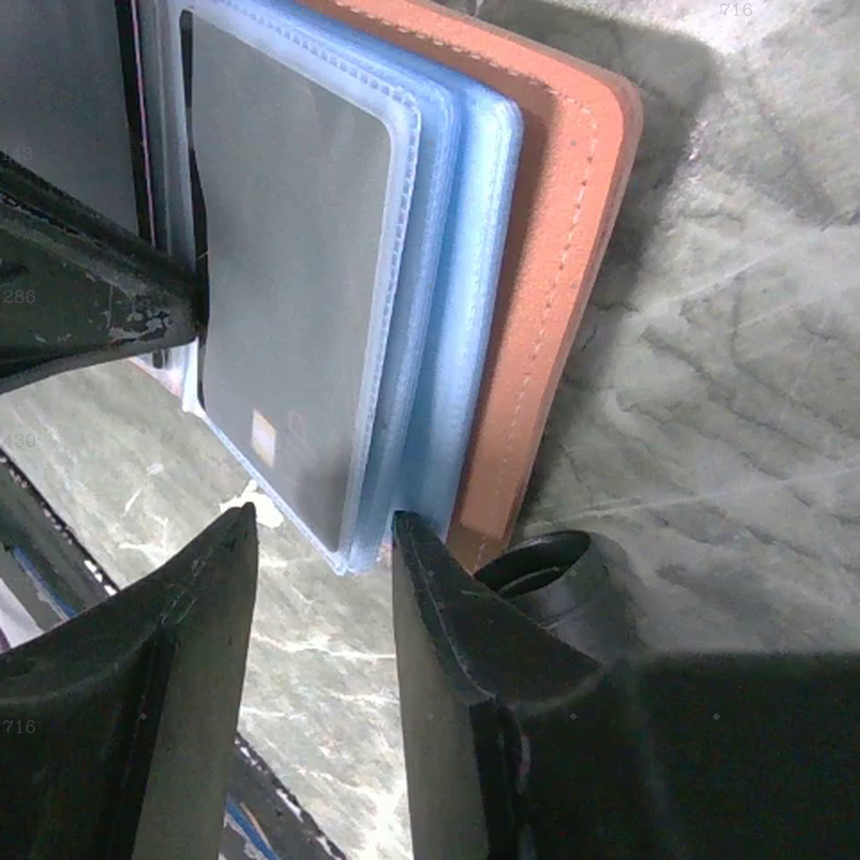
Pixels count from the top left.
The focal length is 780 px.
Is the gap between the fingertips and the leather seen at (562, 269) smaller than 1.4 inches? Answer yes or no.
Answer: No
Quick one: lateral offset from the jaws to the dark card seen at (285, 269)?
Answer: Left: 0.2 inches
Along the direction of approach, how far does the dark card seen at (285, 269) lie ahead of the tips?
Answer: 0.8 inches
